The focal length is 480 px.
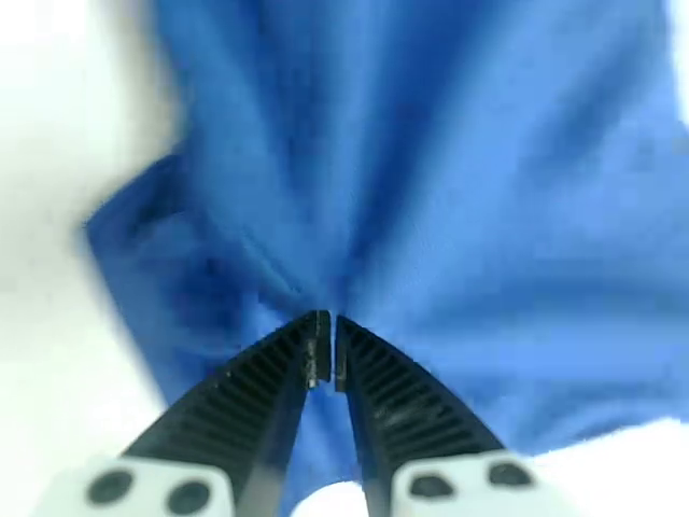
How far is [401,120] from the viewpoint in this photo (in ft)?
0.47

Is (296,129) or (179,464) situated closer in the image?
(179,464)

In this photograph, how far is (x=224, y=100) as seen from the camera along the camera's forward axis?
0.447ft

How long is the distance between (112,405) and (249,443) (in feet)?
0.33

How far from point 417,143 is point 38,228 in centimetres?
11.6

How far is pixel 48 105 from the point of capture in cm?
13.8

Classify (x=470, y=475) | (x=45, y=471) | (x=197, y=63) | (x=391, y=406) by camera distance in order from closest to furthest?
(x=470, y=475), (x=391, y=406), (x=197, y=63), (x=45, y=471)

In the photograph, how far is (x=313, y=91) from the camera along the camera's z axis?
0.14 m

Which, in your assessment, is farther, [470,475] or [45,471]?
[45,471]

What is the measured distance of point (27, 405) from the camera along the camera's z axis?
15.9 centimetres

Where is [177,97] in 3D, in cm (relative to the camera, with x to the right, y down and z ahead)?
(-5.0, -4.5, 13.7)

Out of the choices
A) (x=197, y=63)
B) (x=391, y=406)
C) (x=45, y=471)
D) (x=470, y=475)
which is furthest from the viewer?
(x=45, y=471)

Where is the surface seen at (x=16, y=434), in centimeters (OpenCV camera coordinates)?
(-11.3, 5.8, 16.1)

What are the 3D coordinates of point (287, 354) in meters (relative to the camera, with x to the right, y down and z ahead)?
(-0.016, 0.022, 0.113)

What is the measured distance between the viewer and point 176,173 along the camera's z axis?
14.1cm

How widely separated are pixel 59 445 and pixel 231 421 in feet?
0.36

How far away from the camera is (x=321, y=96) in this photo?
5.39 inches

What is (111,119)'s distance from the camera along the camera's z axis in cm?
14.1

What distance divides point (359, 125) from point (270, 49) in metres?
0.03

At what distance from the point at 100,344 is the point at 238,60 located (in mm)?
98

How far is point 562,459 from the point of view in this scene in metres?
0.18

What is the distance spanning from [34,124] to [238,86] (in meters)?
0.06

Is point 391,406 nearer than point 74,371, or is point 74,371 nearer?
point 391,406
